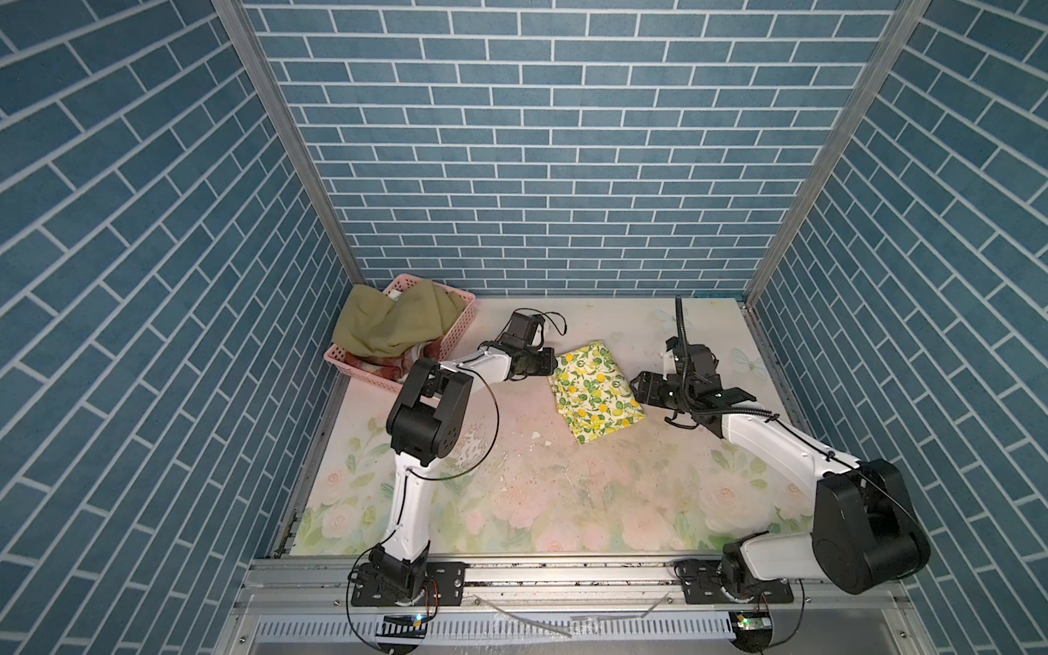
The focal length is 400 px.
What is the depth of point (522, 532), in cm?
81.4
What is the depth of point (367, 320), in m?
1.086
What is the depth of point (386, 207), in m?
1.039
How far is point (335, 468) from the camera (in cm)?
90.2
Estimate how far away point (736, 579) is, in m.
0.668
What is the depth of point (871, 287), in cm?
81.5
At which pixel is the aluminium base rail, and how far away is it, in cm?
(582, 605), 73.5 cm
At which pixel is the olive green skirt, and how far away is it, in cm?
(368, 321), 108.8 cm
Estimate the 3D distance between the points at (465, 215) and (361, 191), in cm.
25.8
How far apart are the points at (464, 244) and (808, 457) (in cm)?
93.2
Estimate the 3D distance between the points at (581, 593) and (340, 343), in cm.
79.4
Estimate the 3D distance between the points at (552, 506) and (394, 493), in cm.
36.0
